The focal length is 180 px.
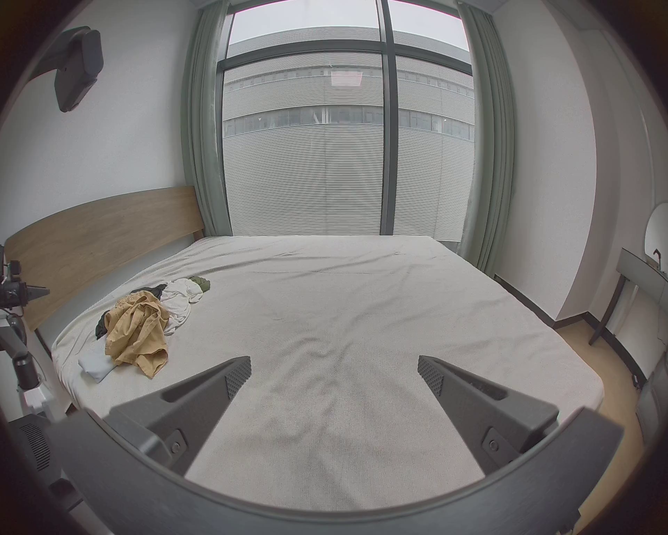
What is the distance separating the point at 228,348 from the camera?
0.40m

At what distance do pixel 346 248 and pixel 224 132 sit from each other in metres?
1.48

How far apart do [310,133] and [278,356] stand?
1.52 meters

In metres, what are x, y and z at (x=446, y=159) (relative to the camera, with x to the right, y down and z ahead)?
(0.905, -0.870, 1.159)

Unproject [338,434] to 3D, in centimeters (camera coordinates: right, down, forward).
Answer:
(0.7, 27.3, 23.0)

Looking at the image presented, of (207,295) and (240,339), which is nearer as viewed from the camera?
(240,339)

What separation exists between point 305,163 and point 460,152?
127.5 cm

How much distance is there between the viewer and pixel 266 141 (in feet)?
4.06

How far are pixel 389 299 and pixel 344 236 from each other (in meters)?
0.82

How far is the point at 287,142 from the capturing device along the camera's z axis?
4.102ft

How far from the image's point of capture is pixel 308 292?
636 millimetres

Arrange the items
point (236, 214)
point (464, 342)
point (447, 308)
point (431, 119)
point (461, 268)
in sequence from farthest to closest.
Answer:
point (236, 214) → point (431, 119) → point (461, 268) → point (447, 308) → point (464, 342)

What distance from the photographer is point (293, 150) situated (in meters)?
1.28

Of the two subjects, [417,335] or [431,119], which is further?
[431,119]

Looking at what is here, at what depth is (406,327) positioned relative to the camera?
460 millimetres

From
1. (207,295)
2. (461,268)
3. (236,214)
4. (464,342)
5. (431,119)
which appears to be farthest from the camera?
(236,214)

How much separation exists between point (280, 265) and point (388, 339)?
613 mm

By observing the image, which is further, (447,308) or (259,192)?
(259,192)

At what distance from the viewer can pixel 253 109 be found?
1120 millimetres

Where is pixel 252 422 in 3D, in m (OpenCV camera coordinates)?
(-0.143, 0.271, 0.240)

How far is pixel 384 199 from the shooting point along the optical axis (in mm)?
1382

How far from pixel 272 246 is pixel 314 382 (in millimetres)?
956

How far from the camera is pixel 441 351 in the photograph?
370 millimetres
